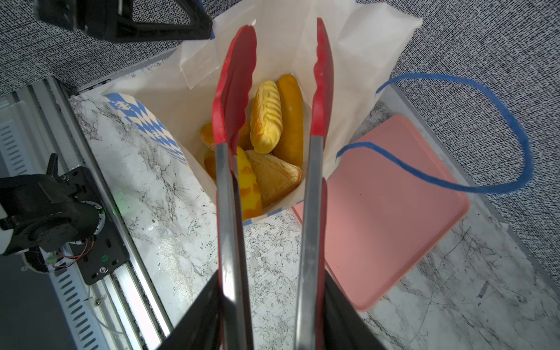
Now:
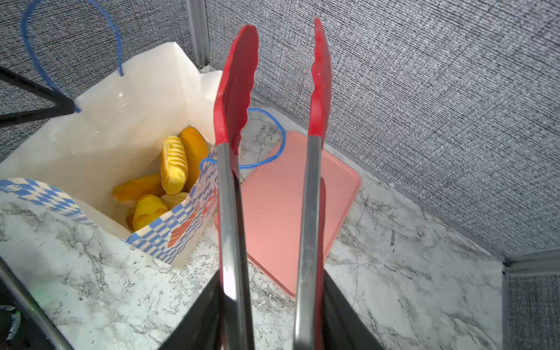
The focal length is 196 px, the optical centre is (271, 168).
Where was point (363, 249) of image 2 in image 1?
[442, 288]
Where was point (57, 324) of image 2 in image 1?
[132, 235]
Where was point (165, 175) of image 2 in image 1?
[258, 130]
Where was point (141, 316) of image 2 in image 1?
[201, 259]
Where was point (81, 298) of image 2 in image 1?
[154, 221]
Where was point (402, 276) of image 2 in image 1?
[479, 336]
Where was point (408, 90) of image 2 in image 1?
out of view
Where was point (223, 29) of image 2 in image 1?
out of view
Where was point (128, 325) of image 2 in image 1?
[189, 263]
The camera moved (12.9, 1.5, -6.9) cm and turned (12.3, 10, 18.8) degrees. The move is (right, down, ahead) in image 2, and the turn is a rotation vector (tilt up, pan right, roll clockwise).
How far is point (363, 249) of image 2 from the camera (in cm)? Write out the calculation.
Match in image 1: (442, 288)
Lens distortion: small, but non-square pixels can throw off triangulation
Estimated depth ≈ 50.3 cm
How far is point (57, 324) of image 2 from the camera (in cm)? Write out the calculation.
Match in image 1: (132, 235)
Lens distortion: small, but non-square pixels can throw off triangulation
Estimated depth ≈ 35.1 cm
